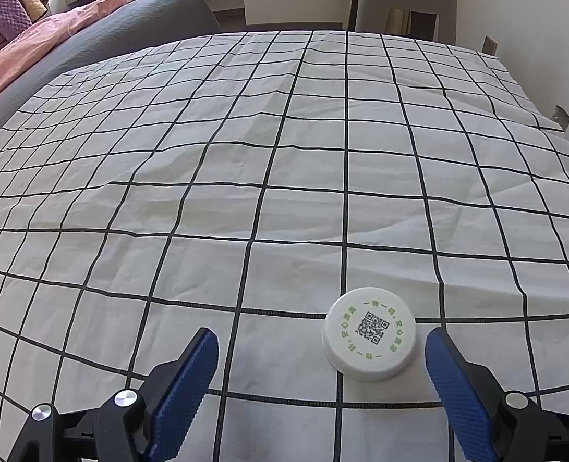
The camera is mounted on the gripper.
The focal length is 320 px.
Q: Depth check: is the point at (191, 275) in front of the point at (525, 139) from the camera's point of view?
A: yes
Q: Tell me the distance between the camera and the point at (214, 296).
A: around 14.6 cm
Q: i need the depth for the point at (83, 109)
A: around 30.6 cm
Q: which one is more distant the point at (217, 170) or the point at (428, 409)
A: the point at (217, 170)
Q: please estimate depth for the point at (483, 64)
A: around 32.1 cm
